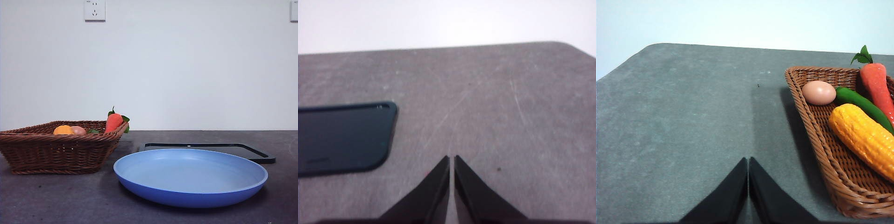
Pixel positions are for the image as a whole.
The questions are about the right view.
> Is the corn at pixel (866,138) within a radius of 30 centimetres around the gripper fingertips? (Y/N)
Y
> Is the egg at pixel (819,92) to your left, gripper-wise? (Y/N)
N
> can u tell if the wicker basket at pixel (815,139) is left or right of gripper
right
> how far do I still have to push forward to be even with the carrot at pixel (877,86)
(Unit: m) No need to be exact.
0.25 metres
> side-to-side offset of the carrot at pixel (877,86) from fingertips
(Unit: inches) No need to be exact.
right: 9 inches
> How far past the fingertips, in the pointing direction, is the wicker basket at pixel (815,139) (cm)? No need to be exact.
10 centimetres
